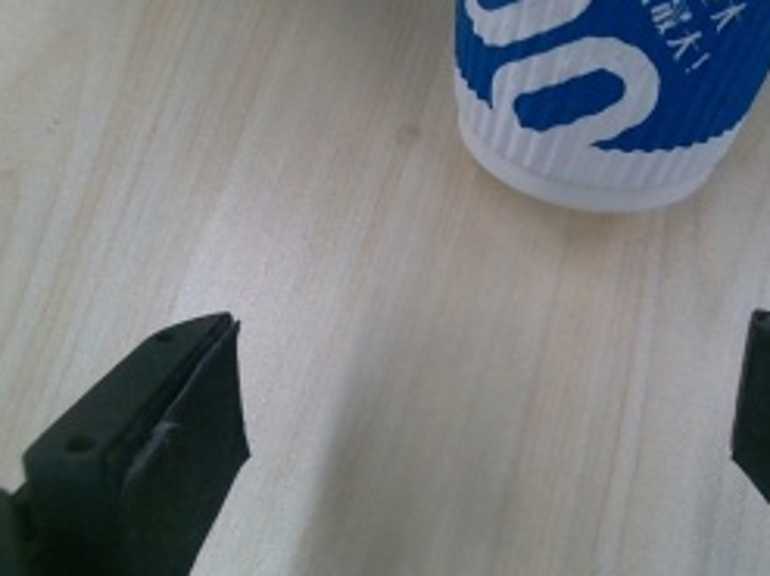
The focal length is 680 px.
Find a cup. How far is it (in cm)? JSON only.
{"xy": [625, 29], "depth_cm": 11.0}
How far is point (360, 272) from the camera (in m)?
0.156
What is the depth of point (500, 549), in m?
0.143
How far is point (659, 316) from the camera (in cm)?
15.6
